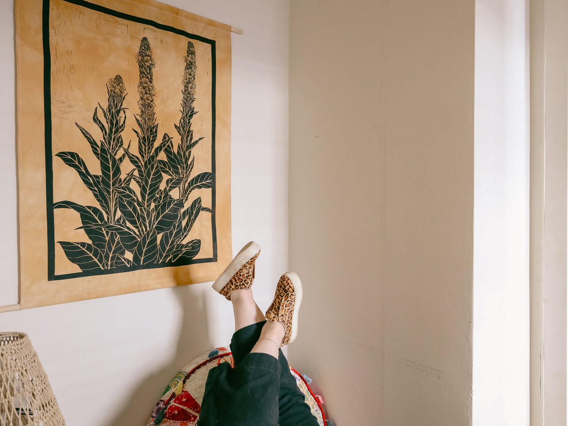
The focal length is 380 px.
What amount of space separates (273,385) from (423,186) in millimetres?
789

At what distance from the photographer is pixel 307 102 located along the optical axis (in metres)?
1.72

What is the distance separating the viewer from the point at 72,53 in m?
1.20

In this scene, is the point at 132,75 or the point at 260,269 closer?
the point at 132,75

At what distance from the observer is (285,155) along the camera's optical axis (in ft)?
5.95

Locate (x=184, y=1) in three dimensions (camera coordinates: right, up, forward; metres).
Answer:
(-0.37, 0.80, 1.45)

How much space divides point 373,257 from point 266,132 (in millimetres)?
739

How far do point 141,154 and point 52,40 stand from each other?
1.36ft

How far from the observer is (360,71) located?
149 centimetres

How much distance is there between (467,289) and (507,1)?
979mm

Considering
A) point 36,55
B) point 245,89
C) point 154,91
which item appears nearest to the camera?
point 36,55

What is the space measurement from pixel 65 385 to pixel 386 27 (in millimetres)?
1618

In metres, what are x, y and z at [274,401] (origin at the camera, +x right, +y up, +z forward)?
(-0.03, -0.52, 1.04)

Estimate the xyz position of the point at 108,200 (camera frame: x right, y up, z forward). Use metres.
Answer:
(-0.58, 0.04, 1.27)

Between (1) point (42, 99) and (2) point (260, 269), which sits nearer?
(1) point (42, 99)

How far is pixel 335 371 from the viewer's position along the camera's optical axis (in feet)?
5.25

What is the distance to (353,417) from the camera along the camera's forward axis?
151 cm

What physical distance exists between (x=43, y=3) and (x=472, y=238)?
1.47m

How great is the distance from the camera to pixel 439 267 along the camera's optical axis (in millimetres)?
1233

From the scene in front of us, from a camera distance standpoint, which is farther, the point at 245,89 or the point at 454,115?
the point at 245,89

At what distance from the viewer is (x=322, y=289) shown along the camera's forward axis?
5.45ft

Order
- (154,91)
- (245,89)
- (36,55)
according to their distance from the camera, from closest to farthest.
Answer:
1. (36,55)
2. (154,91)
3. (245,89)

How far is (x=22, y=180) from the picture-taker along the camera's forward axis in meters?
1.11
